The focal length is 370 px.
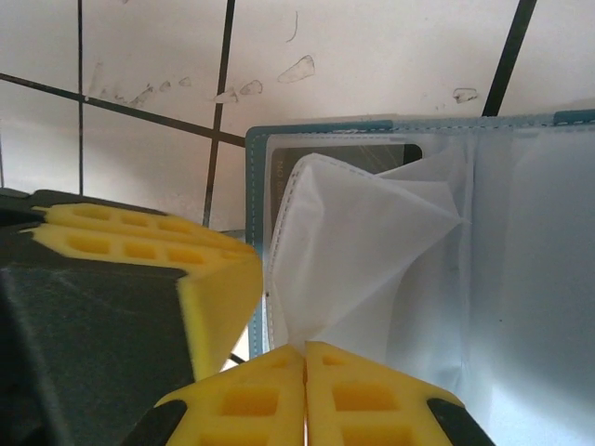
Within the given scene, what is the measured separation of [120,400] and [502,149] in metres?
0.118

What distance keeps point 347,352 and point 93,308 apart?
0.185ft

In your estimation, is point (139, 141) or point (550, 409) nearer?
point (550, 409)

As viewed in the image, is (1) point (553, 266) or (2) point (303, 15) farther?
(2) point (303, 15)

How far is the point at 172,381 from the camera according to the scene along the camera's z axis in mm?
93

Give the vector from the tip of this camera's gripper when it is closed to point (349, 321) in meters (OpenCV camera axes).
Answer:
(0.014, -0.005, 0.021)

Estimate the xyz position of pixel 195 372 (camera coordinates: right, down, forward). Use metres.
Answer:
(-0.026, 0.038, 0.095)

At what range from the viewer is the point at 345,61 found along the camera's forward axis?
0.397 ft

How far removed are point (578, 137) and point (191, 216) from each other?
14.7cm

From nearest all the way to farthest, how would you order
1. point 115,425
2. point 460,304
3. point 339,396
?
point 339,396, point 115,425, point 460,304

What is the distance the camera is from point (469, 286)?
108mm

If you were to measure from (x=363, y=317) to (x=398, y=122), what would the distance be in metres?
0.062

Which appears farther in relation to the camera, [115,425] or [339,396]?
[115,425]

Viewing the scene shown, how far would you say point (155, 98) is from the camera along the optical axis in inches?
6.68

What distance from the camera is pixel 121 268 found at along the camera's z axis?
81 mm

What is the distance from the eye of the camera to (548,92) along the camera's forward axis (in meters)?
0.095

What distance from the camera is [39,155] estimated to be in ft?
0.766

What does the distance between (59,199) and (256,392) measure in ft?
0.290

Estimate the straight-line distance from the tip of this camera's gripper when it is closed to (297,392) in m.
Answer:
0.027

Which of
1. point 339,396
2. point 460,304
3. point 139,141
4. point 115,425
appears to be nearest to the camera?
point 339,396

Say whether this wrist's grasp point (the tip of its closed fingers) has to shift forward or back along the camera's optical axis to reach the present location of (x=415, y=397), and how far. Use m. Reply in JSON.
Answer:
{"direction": "back", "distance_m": 0.030}

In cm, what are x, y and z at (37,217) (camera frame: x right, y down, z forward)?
(-6.9, -0.2, 9.6)

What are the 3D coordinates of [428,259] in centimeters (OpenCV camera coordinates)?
(3.9, 1.0, 10.8)

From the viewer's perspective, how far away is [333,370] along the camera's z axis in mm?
74

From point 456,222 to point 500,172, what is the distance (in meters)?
0.018

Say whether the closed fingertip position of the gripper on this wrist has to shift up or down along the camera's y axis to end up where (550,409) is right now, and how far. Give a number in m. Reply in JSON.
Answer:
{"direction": "down", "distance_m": 0.018}

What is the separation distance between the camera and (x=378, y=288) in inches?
4.38
